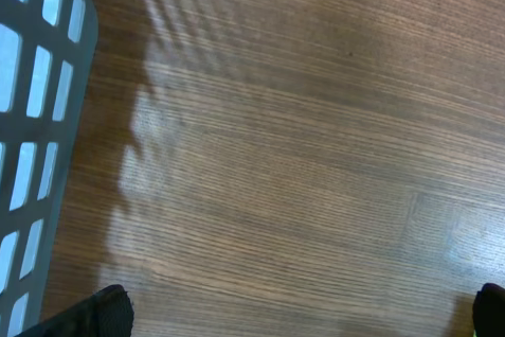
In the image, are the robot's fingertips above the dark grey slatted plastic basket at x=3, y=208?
No.
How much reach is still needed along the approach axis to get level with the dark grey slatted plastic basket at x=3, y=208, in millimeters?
Close to 49 millimeters.
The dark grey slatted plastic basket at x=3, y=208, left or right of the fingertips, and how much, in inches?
4.8 inches left, roughly.
